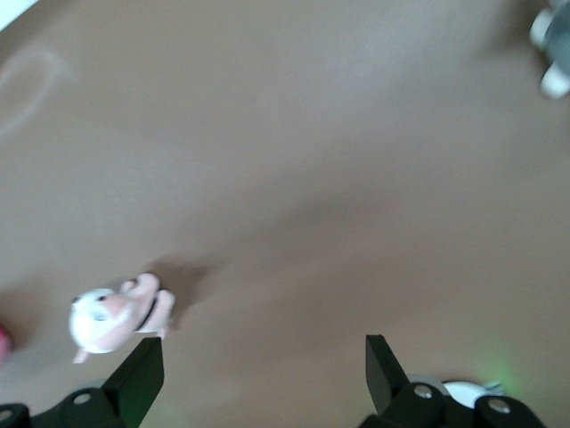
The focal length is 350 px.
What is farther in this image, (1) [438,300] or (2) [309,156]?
(1) [438,300]

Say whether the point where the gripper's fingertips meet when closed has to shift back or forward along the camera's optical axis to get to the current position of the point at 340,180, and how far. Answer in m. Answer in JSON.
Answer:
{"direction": "forward", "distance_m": 0.424}

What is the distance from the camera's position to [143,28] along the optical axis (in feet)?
1.863

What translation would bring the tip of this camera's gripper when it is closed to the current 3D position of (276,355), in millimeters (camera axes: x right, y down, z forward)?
(-12, 237, 567)

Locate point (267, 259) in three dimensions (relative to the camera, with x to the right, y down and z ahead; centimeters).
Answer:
(-3.7, 8.3, 66.2)

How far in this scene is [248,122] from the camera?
58.5cm

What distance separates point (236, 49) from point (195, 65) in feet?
0.250

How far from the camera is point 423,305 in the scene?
0.632 m

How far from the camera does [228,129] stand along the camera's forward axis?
596 millimetres

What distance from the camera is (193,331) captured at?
2.465 ft

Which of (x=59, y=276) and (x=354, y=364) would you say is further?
(x=59, y=276)

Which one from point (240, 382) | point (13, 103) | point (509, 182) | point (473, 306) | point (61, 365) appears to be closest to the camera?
point (509, 182)

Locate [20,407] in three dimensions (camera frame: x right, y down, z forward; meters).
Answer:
(-0.076, 0.055, 0.098)

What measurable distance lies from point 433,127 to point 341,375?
1.702 ft

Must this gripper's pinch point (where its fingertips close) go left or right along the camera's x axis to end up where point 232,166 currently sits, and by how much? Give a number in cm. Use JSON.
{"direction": "left", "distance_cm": 8.6}

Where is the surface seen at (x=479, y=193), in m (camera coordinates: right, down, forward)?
(0.310, -0.035, 0.552)

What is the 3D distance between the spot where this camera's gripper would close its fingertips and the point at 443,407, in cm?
8.6

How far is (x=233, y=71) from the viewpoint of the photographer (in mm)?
563

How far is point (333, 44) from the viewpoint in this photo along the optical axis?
523 mm

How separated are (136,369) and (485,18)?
0.587 meters

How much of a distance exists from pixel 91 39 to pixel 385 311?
71.7 cm

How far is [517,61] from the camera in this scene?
1.594 feet

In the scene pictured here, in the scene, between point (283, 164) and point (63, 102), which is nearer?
point (283, 164)

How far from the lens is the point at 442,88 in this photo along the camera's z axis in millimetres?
515

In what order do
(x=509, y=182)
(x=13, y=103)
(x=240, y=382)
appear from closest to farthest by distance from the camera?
1. (x=509, y=182)
2. (x=13, y=103)
3. (x=240, y=382)

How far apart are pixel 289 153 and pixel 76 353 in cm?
73.4

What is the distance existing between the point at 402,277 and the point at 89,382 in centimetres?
81.5
